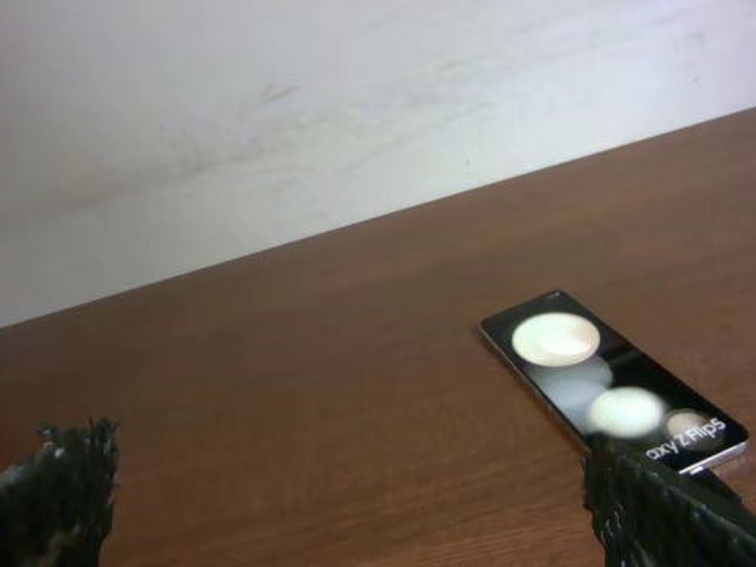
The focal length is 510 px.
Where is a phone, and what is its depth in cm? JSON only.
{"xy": [615, 396], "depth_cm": 29.7}
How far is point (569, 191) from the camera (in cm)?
54.1
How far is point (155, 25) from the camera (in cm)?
51.7
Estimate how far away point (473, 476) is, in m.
0.284
